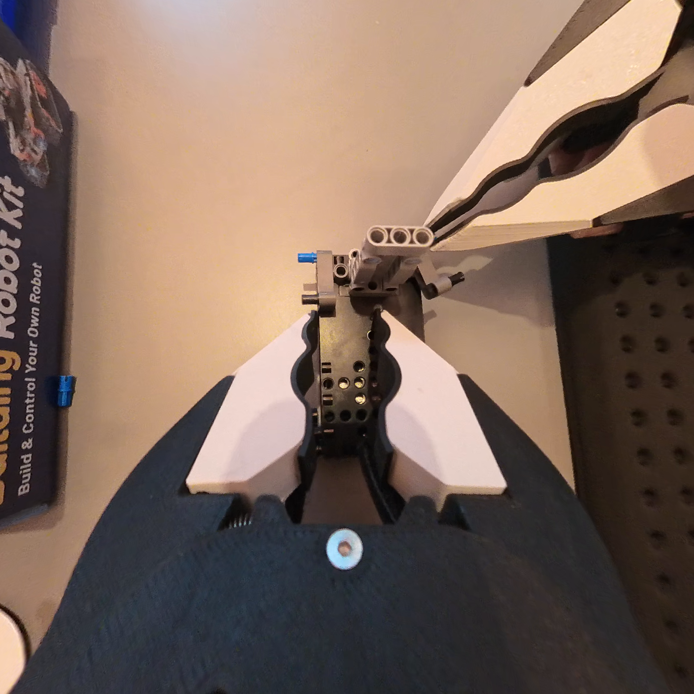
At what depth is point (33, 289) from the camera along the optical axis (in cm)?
13.9

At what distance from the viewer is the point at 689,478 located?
0.16 meters

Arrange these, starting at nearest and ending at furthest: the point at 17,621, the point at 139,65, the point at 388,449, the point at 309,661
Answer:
1. the point at 309,661
2. the point at 388,449
3. the point at 17,621
4. the point at 139,65

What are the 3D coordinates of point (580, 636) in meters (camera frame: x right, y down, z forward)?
(0.032, 0.040, 0.040)

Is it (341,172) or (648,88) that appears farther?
(341,172)

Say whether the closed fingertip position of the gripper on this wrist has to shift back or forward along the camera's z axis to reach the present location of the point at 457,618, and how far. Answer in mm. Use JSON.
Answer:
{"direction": "back", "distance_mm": 110}

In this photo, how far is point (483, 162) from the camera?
124 mm

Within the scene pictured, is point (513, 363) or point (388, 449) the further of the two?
point (513, 363)

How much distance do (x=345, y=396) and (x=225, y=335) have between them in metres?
0.08

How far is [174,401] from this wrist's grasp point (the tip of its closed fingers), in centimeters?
10.5

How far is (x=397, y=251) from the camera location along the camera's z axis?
10.3cm

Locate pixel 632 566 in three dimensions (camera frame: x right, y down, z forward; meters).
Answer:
(0.152, 0.117, 0.155)

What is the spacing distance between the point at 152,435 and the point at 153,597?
0.13 m

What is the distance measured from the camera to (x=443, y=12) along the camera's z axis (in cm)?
21.9

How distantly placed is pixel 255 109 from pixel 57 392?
20.3cm

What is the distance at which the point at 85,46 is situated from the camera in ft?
0.60

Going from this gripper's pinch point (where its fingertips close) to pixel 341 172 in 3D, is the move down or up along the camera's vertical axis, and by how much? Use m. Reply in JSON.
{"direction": "up", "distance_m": 0.099}

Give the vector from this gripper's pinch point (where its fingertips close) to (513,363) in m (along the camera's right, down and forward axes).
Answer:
(0.105, 0.026, 0.033)

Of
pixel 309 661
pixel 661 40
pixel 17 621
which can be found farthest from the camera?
pixel 17 621

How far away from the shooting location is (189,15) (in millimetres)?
194

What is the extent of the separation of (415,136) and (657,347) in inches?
7.98

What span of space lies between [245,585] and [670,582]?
23.4cm

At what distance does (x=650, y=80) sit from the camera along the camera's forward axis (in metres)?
0.10

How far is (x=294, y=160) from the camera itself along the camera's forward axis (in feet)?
0.62

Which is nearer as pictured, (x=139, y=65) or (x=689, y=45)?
(x=689, y=45)

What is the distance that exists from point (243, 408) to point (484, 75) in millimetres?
286

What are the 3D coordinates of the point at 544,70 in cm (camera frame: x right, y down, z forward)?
(7.4, -10.4, 11.0)
